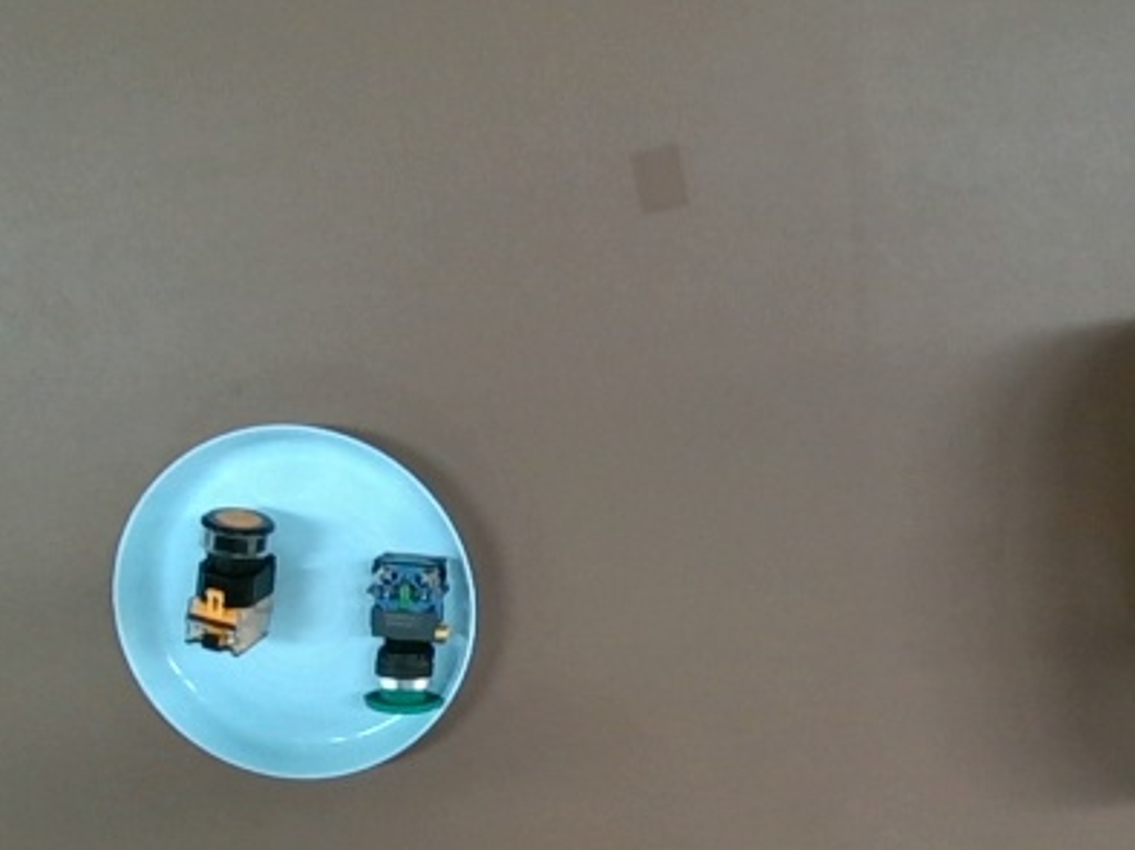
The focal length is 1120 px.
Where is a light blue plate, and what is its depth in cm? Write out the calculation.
Pixel: (280, 710)
Edges: (113, 602), (473, 602)
Span in pixels = 473 − 113 = 360 px
Real span ≈ 18.4 cm
Depth = focal length × real span / span in pixels = 1120 × 18.4 / 360 = 57.2 cm
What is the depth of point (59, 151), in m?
0.542
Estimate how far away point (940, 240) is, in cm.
54.7
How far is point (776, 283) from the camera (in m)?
0.552
